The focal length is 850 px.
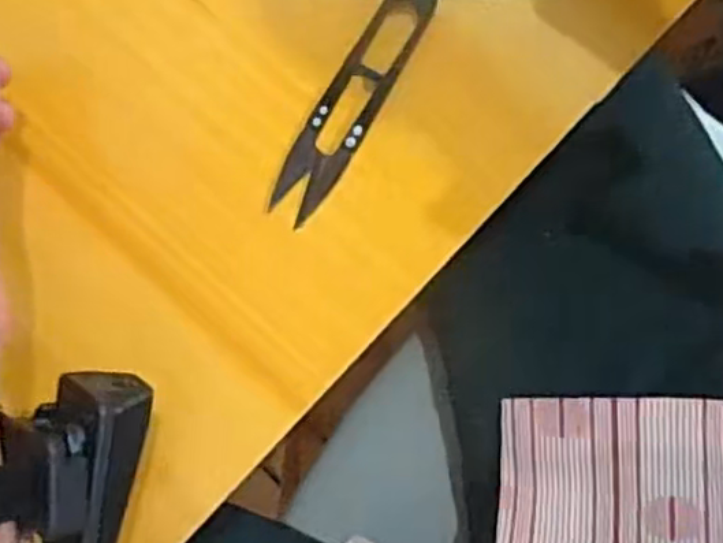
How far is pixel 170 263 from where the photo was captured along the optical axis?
343 millimetres

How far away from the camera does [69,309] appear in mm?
345

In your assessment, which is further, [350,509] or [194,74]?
[350,509]

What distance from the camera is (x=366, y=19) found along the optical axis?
1.064ft

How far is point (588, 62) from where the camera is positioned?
0.327 m

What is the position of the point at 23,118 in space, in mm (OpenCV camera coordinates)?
(-140, -63, 334)

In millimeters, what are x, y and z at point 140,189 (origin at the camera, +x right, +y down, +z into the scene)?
(-92, -34, 339)

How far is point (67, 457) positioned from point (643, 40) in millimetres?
255

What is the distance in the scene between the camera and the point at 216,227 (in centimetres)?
34.0

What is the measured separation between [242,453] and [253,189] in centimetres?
10.7

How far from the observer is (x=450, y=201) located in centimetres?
33.5

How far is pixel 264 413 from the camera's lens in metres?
0.345

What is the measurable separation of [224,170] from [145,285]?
59 mm

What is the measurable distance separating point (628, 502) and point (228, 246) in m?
0.195

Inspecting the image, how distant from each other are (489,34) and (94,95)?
15.8 centimetres

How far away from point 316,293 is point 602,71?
0.136 meters

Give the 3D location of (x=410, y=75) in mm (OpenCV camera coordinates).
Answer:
(17, -75, 326)

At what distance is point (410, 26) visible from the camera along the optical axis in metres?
0.324

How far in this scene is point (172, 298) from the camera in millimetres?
345
